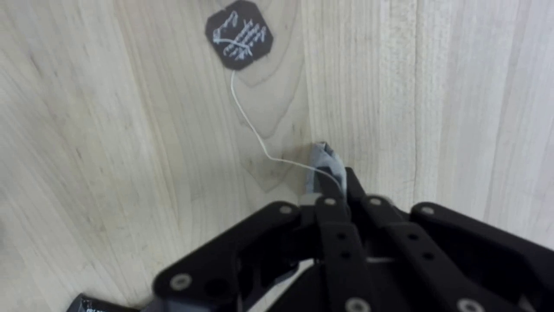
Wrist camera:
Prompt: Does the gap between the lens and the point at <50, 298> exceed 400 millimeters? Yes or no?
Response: No.

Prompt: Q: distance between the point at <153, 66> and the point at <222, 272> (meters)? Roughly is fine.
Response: Approximately 0.11 meters.

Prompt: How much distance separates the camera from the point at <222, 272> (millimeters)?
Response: Approximately 89 millimeters.

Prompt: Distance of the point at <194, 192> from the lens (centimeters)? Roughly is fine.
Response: Approximately 18 centimeters.

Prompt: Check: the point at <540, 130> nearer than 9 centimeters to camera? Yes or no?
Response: No.

